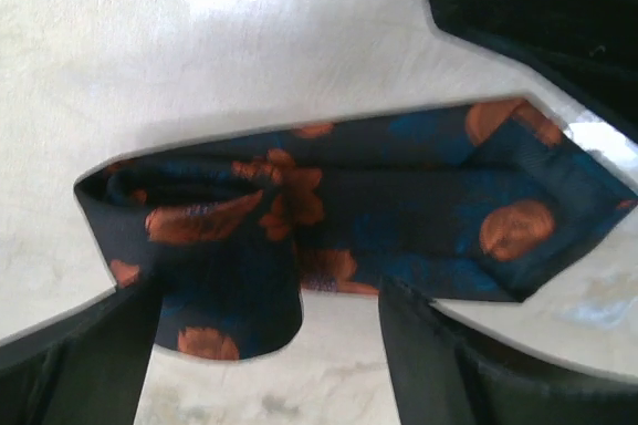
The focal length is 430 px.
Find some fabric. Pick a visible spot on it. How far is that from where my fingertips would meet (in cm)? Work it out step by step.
Where the fingertips would meet: at (267, 288), depth ≈ 14.8 cm
Fabric: at (472, 201), depth ≈ 15.0 cm
Forward = object depth - fingertip depth = 15.0 - 14.8 = 0.2 cm
Right of the fingertips ≈ 7.2 cm
Down from the fingertips ≈ -3.0 cm
Total distance = √(forward² + right² + down²) = √(0.2² + 7.2² + (-3.0)²) = 7.8 cm
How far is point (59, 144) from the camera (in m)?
0.201
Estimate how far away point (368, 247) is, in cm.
16.9
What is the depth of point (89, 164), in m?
0.202
